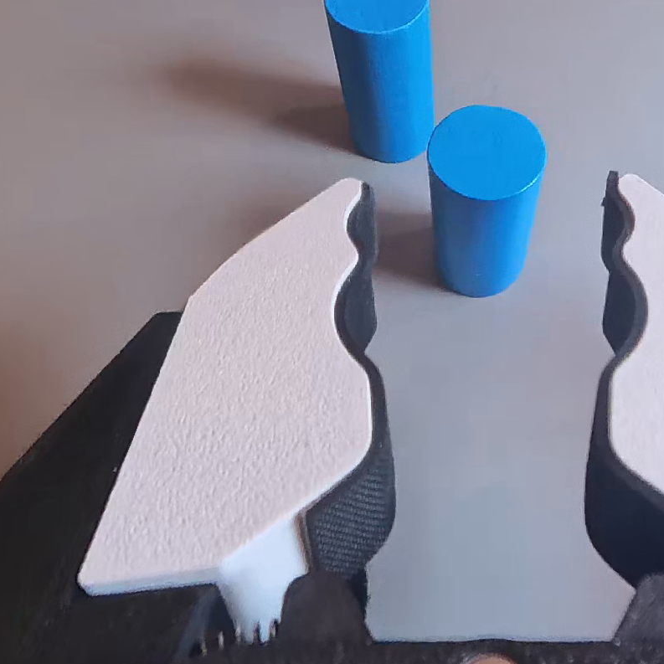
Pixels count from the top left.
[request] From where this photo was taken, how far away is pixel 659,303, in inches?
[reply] About 3.4in.
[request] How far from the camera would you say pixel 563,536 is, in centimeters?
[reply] About 18.2cm.
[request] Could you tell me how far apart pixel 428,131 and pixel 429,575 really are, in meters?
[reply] About 0.137m.
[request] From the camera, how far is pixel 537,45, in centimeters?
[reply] About 24.0cm.
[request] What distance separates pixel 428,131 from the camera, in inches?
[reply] About 8.8in.
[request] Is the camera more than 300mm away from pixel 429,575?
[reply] No.
